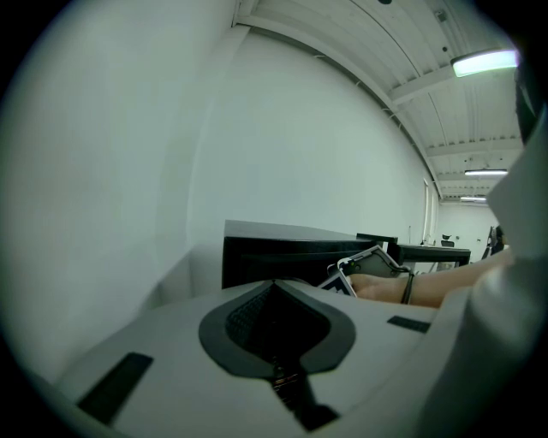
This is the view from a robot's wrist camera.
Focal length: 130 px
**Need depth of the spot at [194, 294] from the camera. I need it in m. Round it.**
0.55 m

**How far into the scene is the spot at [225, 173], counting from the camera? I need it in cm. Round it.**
56 cm

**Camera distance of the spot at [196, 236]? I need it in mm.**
543 mm

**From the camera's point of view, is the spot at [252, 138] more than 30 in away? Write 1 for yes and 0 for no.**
0

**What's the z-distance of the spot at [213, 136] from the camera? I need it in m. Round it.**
0.53 m

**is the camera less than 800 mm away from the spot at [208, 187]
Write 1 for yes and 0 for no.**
1

